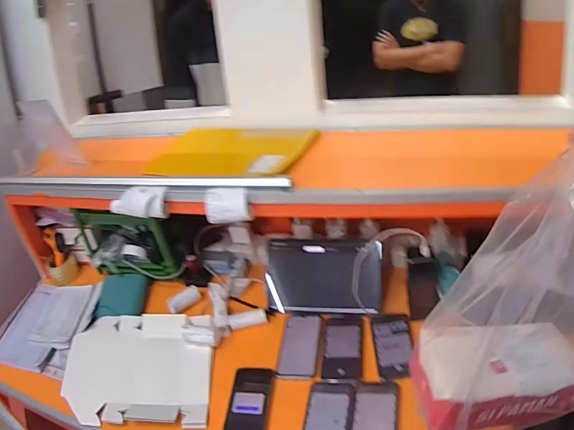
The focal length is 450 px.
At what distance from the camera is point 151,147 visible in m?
0.998

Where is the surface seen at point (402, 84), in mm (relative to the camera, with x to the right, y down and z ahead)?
(578, -665, 2142)

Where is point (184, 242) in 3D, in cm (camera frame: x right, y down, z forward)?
(-25.6, 7.2, 108.4)

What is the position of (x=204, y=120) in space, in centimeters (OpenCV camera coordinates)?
(-21.3, -22.8, 109.1)

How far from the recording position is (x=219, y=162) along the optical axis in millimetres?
904

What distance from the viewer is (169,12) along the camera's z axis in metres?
1.440

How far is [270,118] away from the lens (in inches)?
39.52

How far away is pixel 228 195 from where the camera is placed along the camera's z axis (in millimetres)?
813

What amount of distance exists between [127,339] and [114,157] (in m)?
0.400

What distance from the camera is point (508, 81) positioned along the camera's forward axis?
7.514 feet

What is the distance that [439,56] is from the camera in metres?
1.750

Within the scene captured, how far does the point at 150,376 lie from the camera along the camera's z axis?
0.854m

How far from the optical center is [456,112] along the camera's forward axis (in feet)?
2.874

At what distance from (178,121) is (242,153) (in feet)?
0.949

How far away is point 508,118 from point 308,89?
0.443 m
